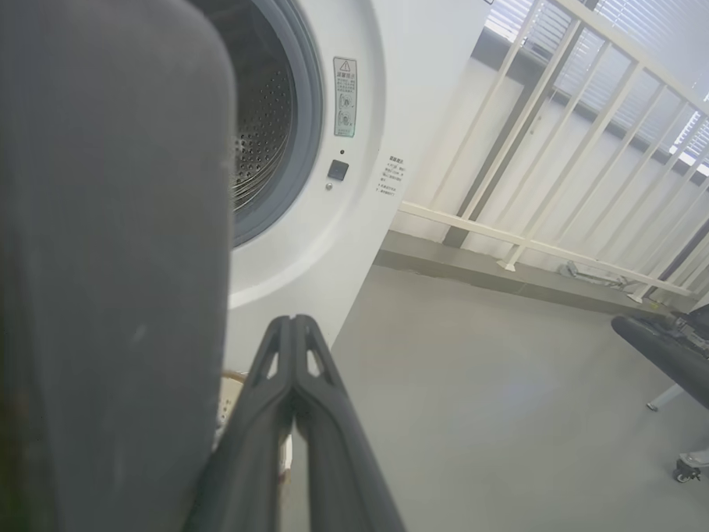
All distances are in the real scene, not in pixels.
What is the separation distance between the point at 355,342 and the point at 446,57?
27.90 inches

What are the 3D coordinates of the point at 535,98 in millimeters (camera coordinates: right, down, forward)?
(562, -524, 1258)

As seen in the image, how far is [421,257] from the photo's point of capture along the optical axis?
4.989 ft

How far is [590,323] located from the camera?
175.0 centimetres

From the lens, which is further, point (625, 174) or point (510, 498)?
point (625, 174)

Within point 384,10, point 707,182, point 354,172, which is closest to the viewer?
point 384,10

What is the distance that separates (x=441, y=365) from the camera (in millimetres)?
1041

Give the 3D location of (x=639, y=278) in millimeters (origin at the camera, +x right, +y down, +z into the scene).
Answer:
(1224, 54, 1805)

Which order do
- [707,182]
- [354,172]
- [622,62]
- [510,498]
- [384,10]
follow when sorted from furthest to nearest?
[707,182], [622,62], [510,498], [354,172], [384,10]

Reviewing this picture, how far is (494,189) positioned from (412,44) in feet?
3.851

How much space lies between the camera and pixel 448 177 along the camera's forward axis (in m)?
1.455

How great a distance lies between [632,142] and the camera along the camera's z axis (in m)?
1.439

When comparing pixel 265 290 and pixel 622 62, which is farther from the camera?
pixel 622 62

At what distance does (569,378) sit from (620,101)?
90.8 centimetres

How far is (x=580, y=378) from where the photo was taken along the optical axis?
4.168 feet

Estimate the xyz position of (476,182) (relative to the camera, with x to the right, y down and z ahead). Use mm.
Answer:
(439, -305, 1456)

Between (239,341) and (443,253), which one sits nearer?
(239,341)

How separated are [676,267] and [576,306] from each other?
1.785 ft

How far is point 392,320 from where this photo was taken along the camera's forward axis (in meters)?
1.151

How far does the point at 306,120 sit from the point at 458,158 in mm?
1117

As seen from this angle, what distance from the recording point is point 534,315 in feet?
5.228

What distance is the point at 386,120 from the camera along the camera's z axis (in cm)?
42.6

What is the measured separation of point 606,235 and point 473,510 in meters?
1.368
